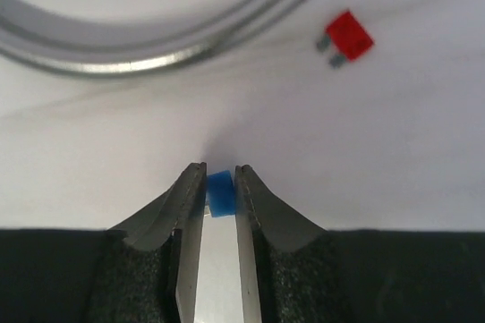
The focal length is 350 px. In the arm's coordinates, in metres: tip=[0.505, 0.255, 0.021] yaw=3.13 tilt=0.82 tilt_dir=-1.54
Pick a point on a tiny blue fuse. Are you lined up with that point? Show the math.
Tiny blue fuse: at (221, 194)
Going straight down, the gripper lands at: (212, 172)
Error right in the picture ≈ 0.004 m
Error up in the picture ≈ -0.007 m
Picture right, in the arm's axes = (cos(yaw), sin(yaw)) = (cos(3.13), sin(3.13)) = (-1.000, 0.012)
Picture up, in the arm's axes = (-sin(yaw), cos(yaw)) = (-0.012, -1.000)
Move = error right × picture right + error up × picture up = 0.004 × (-1.000, 0.012) + (-0.007) × (-0.012, -1.000) = (-0.004, 0.007) m
New position = tip + move = (0.505, 0.255) + (-0.004, 0.007) = (0.501, 0.262) m
Distance to move = √((-0.004)² + 0.007²) = 0.008 m
Lined up (within 0.02 m)? 0.008 < 0.02, so yes
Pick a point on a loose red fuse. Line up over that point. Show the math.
Loose red fuse: at (349, 34)
Going straight down, the gripper lands at: (212, 172)
Error right in the picture ≈ 0.054 m
Error up in the picture ≈ 0.056 m
Picture right, in the arm's axes = (cos(yaw), sin(yaw)) = (cos(3.13), sin(3.13)) = (-1.000, 0.012)
Picture up, in the arm's axes = (-sin(yaw), cos(yaw)) = (-0.012, -1.000)
Move = error right × picture right + error up × picture up = 0.054 × (-1.000, 0.012) + 0.056 × (-0.012, -1.000) = (-0.055, -0.055) m
New position = tip + move = (0.505, 0.255) + (-0.055, -0.055) = (0.450, 0.200) m
Distance to move = √((-0.055)² + (-0.055)²) = 0.078 m
Lined up before moving (within 0.02 m)? 0.078 ≥ 0.02, so no
